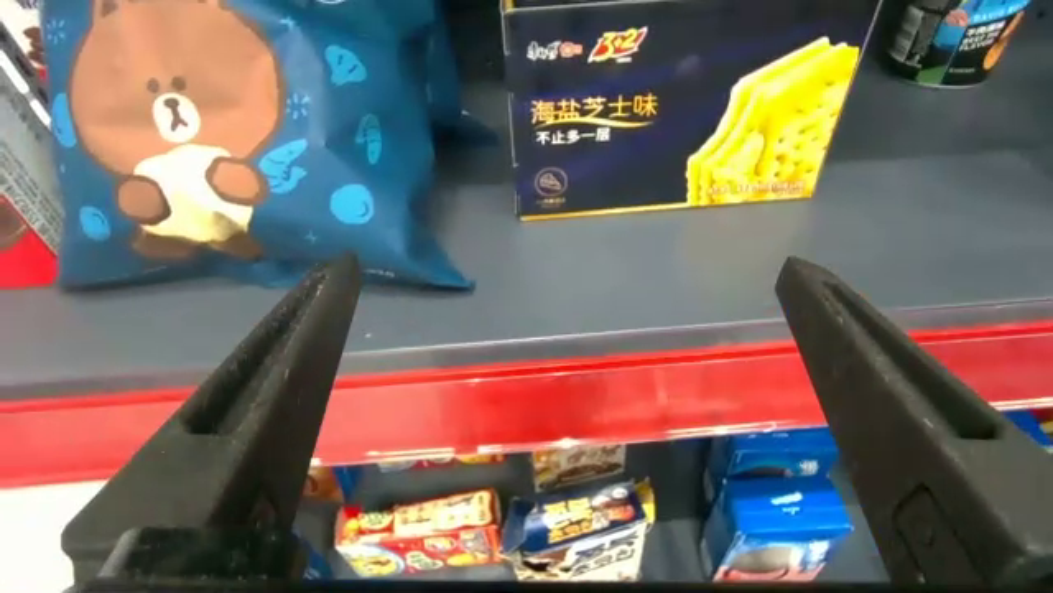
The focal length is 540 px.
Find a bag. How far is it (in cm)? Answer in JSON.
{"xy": [216, 134], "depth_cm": 21.9}
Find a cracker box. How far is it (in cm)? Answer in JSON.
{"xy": [683, 107], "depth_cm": 25.8}
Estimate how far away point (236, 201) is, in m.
0.226
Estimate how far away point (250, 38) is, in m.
0.211
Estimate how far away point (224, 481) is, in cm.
6.9
